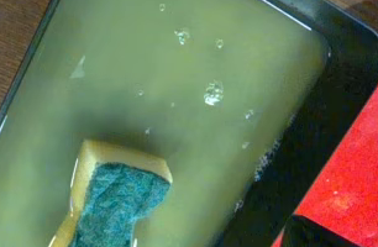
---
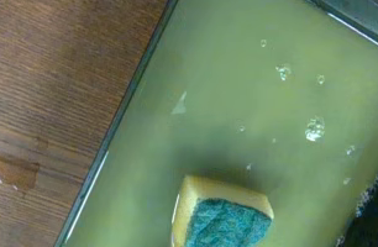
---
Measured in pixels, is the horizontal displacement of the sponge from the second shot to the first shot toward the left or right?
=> Left.
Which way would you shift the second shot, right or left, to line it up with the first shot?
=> Left.
